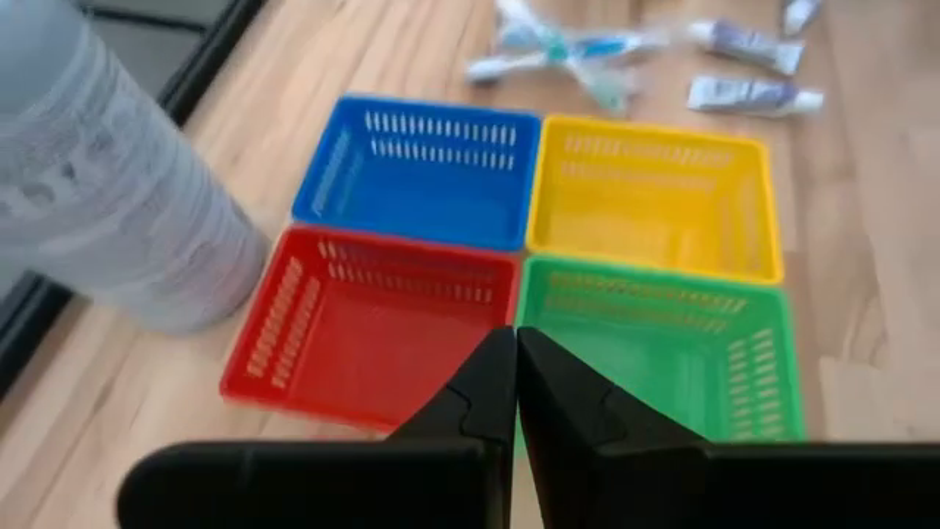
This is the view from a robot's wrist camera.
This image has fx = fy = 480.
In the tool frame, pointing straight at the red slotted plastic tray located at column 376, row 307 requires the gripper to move down.
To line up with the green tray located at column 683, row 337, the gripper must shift right.
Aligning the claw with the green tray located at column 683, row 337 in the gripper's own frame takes 5 in to the right and 4 in down.
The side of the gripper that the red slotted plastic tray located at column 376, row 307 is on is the left.
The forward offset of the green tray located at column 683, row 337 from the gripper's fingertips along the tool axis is 7 in.
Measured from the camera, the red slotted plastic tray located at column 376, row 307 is 13 in away.
